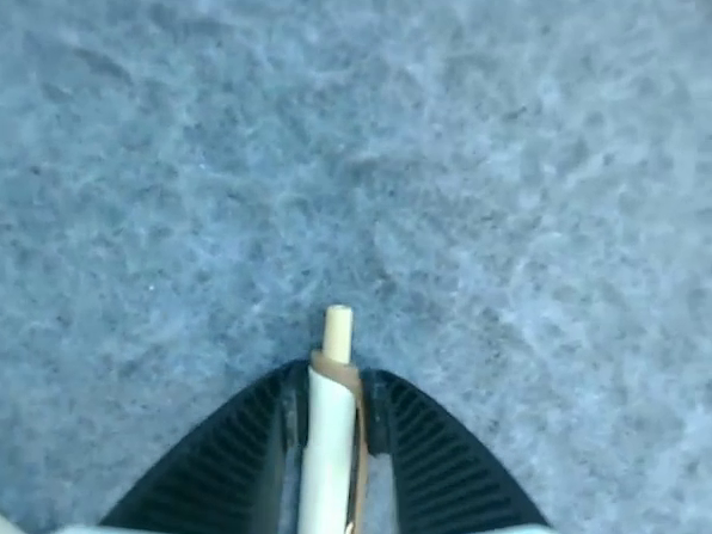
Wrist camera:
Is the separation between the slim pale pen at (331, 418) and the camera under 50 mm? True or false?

False.

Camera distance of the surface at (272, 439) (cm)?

Approximately 10.6 cm.

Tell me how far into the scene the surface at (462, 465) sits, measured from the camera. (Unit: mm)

Roughly 96 mm.

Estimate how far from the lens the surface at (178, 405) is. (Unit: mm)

Around 154 mm.

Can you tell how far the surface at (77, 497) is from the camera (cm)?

15.8 cm.

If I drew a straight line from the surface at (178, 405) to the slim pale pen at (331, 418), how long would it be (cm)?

Estimated: 5.3 cm.

